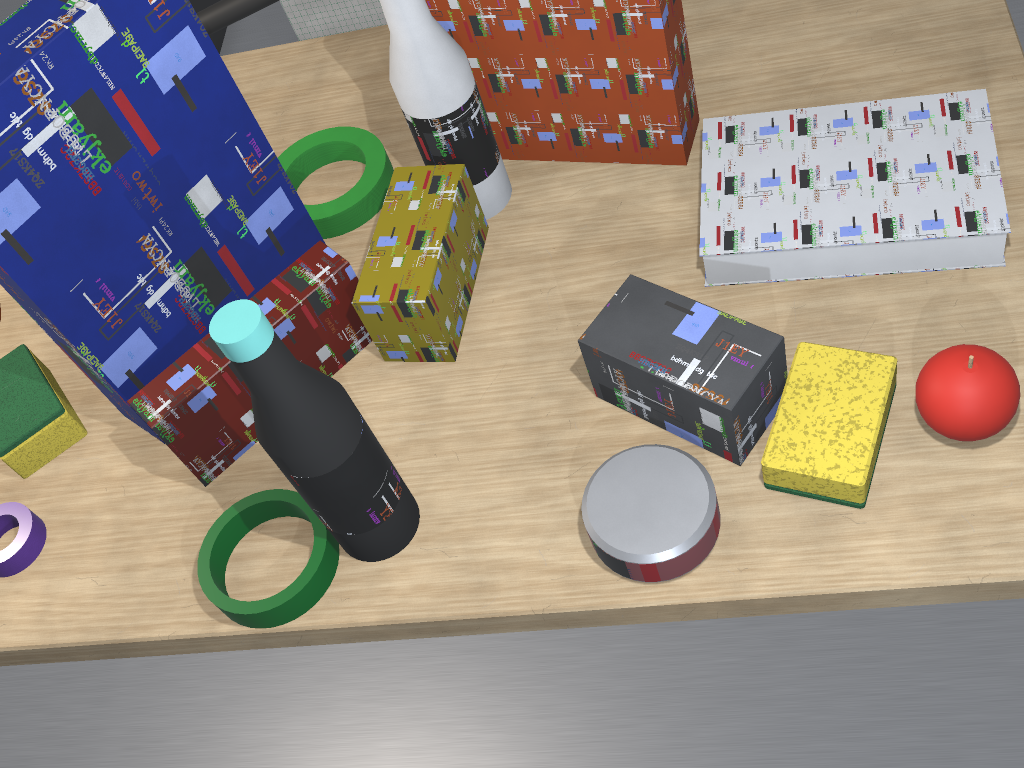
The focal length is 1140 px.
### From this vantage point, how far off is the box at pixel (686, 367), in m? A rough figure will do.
0.72

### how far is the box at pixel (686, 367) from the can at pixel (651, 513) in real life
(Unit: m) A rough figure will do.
0.09

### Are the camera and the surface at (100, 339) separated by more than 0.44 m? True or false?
true

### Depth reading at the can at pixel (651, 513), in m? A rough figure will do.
0.71

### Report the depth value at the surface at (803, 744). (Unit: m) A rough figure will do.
1.39

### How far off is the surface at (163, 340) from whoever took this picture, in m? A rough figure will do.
0.84

